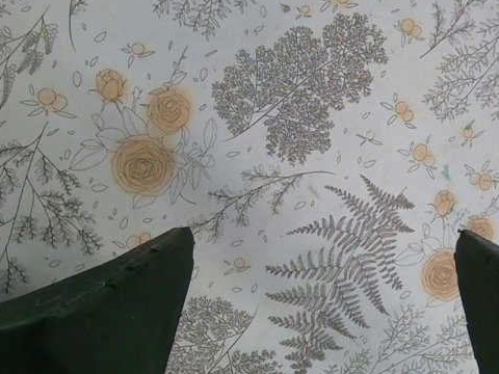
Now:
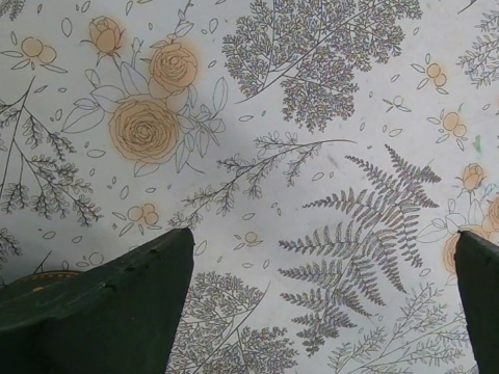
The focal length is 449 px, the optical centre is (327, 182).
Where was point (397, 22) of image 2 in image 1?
[366, 66]
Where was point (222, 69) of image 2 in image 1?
[212, 111]
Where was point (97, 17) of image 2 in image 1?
[103, 70]
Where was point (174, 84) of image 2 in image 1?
[169, 125]
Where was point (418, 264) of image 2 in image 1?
[398, 287]
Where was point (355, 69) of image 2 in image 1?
[329, 108]
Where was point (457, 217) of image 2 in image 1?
[433, 241]
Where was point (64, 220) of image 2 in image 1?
[69, 249]
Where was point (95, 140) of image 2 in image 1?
[98, 176]
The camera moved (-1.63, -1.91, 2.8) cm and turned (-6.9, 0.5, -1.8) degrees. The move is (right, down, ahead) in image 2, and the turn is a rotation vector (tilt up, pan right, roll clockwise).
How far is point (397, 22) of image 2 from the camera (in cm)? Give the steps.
In image 1: (366, 66)
Lens distortion: small
Corrected for the turn = (366, 66) rotated by (6.9, -0.5, 1.8) degrees = (368, 8)
Shift in x = 368 - 397 = -29 px
Pixels from centre = 368 - 327 = 41 px
Depth = (focal length * move right - pixels from centre * move ahead) / shift = (449 * (-1.63) - 41 * 2.8) / (-29) = (-731.87 - 114.8) / (-29) = -846.67 / (-29) = 29.2 cm
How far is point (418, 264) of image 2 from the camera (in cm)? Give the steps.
In image 1: (398, 287)
Lens distortion: small
Corrected for the turn = (398, 287) rotated by (6.9, -0.5, 1.8) degrees = (390, 233)
Shift in y = 233 - 264 = -31 px
Pixels from centre = 233 - 182 = 51 px
Depth = (focal length * move down - pixels from centre * move ahead) / shift = (449 * (-1.91) - 51 * 2.8) / (-31) = (-857.59 - 142.8) / (-31) = -1000.39 / (-31) = 32.3 cm
